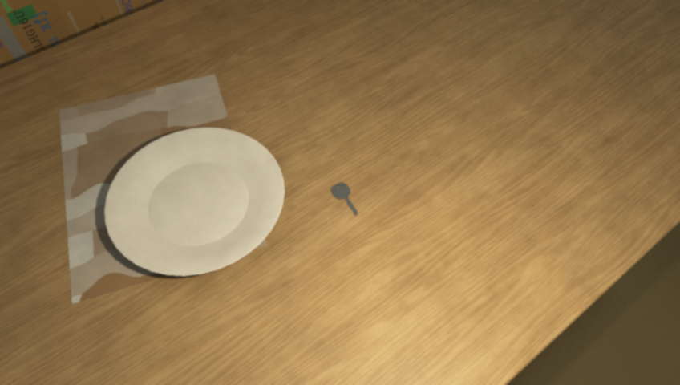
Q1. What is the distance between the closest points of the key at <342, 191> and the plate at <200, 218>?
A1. 7.1 cm

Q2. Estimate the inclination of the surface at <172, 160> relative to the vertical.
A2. 71°

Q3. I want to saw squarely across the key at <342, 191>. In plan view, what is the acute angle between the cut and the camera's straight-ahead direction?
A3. 61°

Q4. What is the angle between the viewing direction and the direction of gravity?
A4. 34°

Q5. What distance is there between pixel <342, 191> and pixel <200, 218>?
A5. 20.6 cm

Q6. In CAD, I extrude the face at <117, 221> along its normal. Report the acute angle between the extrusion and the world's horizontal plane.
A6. 67°

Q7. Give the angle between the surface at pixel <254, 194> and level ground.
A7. 18°

